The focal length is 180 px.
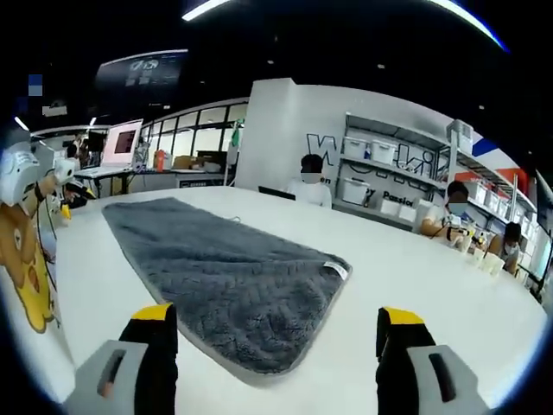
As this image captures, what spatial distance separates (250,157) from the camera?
2726 mm

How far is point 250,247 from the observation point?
33.0cm

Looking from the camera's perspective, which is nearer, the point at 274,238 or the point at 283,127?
the point at 274,238

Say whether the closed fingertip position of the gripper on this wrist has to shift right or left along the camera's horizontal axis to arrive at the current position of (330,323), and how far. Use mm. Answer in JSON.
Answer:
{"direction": "right", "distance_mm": 57}

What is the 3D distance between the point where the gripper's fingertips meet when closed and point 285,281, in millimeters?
133

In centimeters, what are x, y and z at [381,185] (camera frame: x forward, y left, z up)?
(168.2, -109.9, 38.6)

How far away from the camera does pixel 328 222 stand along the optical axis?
55.2cm

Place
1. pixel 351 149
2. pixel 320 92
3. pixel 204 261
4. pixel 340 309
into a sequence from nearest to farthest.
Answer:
pixel 340 309, pixel 204 261, pixel 351 149, pixel 320 92

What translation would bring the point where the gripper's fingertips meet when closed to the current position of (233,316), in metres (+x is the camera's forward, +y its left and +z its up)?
(0.053, 0.061, -0.051)

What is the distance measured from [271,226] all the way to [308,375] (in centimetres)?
35.1

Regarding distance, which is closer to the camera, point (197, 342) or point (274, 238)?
point (197, 342)

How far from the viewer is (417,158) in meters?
1.47

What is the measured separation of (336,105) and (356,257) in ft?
8.01

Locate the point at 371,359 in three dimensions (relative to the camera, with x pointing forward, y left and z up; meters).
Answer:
(0.148, -0.110, -0.162)

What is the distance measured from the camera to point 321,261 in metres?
0.33

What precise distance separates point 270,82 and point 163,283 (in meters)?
3.12

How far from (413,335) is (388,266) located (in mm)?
352

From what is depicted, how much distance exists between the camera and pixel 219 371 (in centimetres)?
12.3

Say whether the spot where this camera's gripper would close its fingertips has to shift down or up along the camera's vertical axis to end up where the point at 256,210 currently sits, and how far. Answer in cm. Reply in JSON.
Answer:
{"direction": "up", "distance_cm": 8.9}

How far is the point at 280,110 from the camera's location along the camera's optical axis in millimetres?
2378

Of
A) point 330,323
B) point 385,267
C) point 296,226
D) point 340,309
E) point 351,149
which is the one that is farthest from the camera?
point 351,149

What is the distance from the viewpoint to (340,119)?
6.797ft

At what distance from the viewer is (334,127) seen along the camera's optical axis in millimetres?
2132

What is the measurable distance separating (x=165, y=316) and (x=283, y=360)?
130 mm

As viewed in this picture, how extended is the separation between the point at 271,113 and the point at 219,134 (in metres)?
1.33

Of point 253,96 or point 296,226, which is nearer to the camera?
point 296,226

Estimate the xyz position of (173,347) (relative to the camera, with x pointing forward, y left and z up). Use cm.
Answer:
(6.5, 5.4, -6.4)
